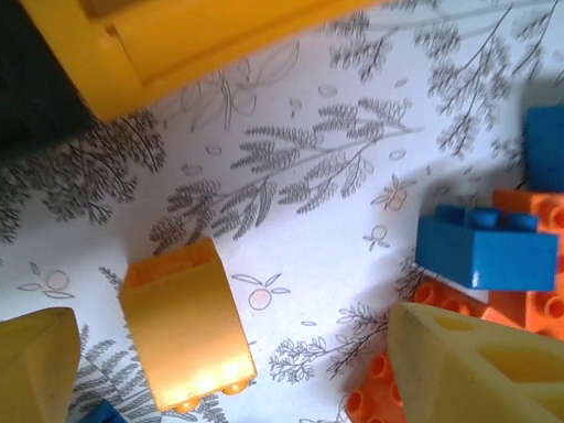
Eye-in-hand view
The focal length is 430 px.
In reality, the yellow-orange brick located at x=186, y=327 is 0.031 m wide.
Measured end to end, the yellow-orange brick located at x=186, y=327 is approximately 0.046 m.
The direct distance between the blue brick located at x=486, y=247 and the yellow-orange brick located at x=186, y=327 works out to 0.098 m.
